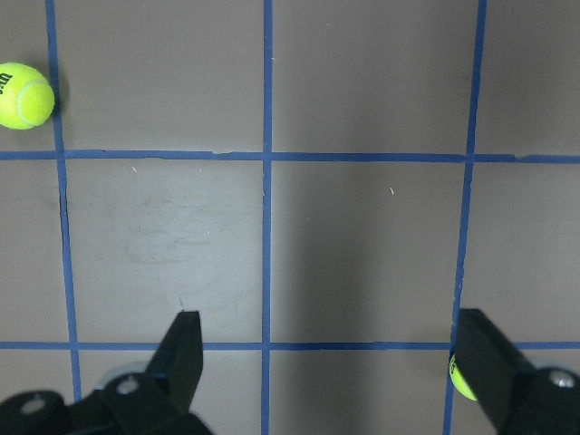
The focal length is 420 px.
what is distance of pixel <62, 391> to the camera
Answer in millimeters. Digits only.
537
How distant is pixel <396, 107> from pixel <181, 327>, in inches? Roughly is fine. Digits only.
17
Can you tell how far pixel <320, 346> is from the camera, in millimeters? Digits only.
537
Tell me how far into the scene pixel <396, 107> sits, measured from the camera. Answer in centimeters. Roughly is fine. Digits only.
49
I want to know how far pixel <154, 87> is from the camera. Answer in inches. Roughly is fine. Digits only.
19
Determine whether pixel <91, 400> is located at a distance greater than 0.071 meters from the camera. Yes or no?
yes
